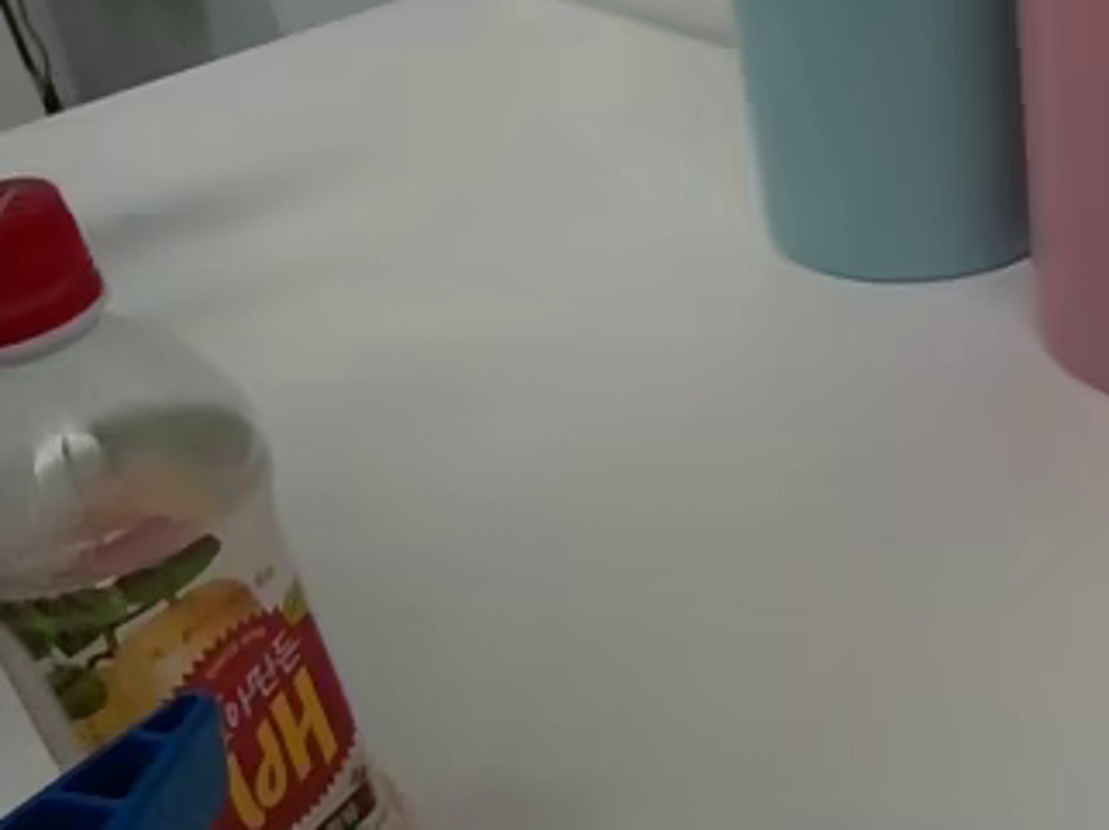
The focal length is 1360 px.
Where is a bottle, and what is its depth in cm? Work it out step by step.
Location: (153, 600)
Edge pixels: (4, 667), (274, 501)
Size in the image = √((274 − 4)² + (667 − 501)²) = 317 px
Real size ≈ 6.2 cm
Distance = focal length × real size ÷ size in the image = 1360 × 6.2 ÷ 317 = 26.6 cm
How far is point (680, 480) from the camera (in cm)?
50.2
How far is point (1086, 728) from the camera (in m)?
0.377
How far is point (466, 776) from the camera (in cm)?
39.2
